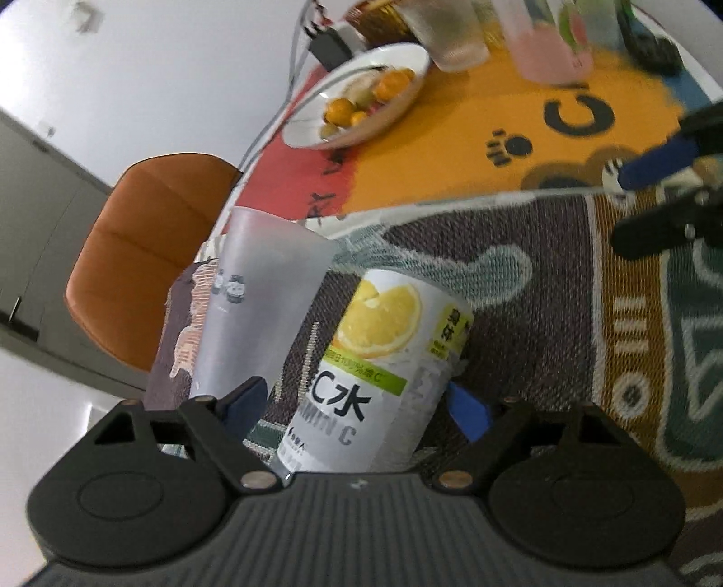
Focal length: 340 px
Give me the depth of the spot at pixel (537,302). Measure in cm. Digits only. 16.3
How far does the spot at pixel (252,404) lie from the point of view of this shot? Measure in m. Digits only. 0.124
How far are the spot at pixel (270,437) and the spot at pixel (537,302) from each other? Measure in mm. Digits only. 196
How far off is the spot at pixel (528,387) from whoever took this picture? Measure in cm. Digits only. 14.8
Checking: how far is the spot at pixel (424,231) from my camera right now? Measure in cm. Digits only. 19.9
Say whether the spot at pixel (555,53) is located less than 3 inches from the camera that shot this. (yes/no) no
